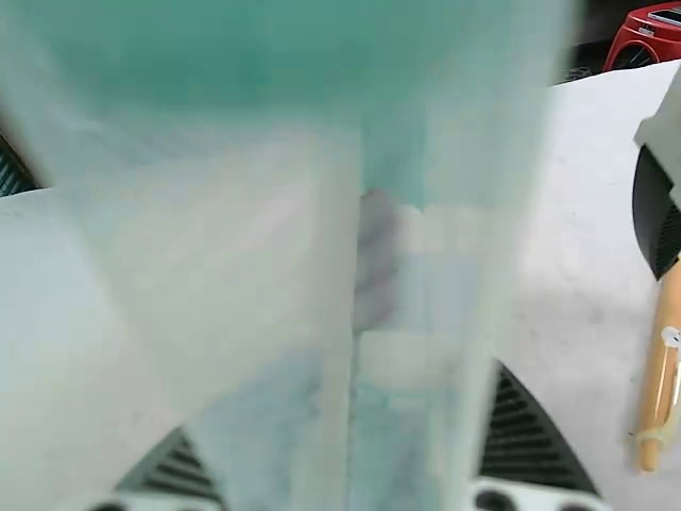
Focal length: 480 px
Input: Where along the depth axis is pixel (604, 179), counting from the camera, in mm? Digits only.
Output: 310
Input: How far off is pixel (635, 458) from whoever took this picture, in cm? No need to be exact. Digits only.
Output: 19
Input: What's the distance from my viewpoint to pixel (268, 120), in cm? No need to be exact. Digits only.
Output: 19
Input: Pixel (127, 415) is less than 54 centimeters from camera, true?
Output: yes
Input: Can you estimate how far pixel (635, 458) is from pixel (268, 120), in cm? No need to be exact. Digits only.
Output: 20
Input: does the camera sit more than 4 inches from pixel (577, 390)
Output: yes
